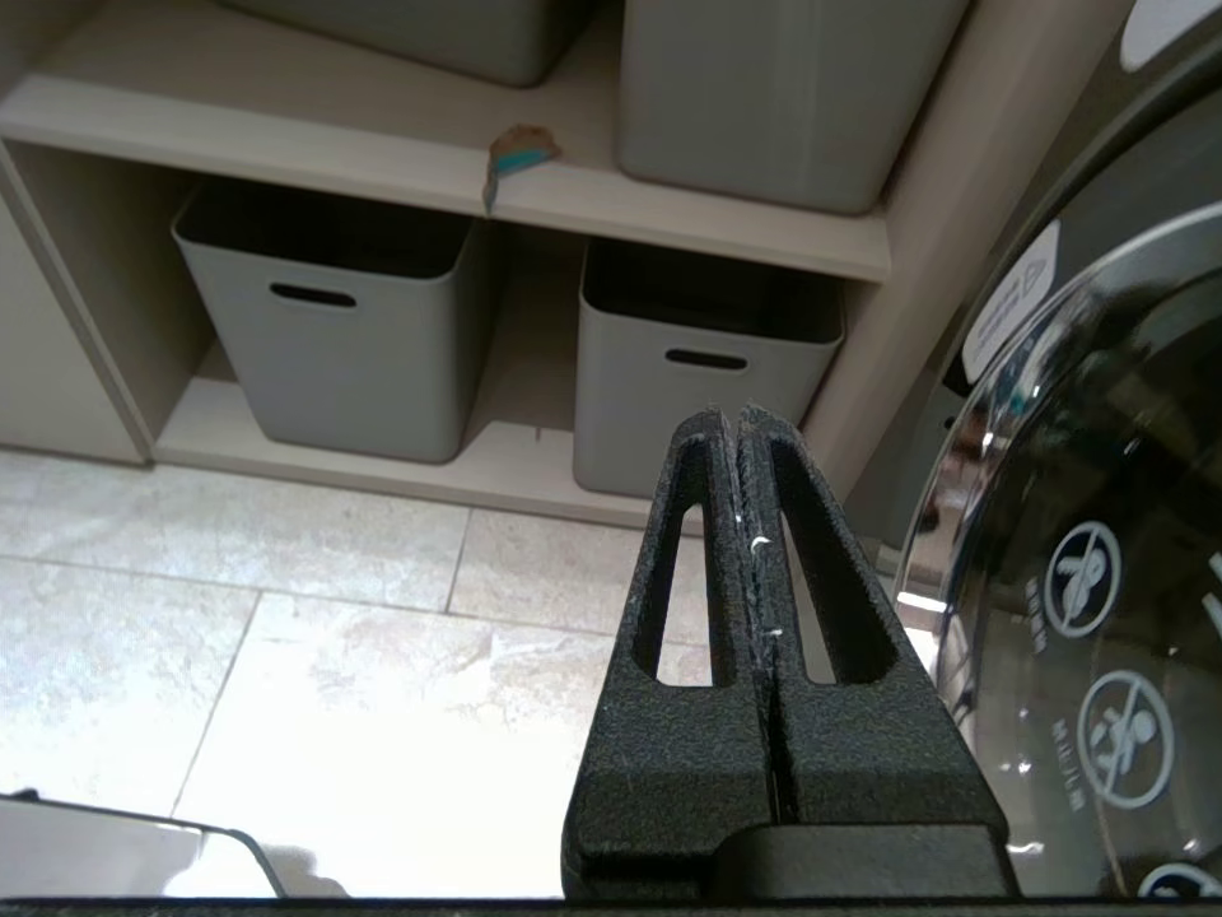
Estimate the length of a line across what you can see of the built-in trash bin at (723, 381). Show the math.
Real size ≈ 23.7 cm
Endpoints: (578, 362), (813, 394)
Size in pixels = √((813 − 578)² + (394 − 362)²) = 237 px
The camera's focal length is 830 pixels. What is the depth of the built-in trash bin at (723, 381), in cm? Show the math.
Depth = focal length × real size / size in pixels = 830 × 23.7 / 237 = 83.0 cm
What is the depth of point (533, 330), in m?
1.163
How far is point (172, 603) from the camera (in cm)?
87.6
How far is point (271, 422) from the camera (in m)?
0.938
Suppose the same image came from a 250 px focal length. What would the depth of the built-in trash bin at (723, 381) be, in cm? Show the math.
Depth = focal length × real size / size in pixels = 250 × 23.7 / 237 = 25.0 cm
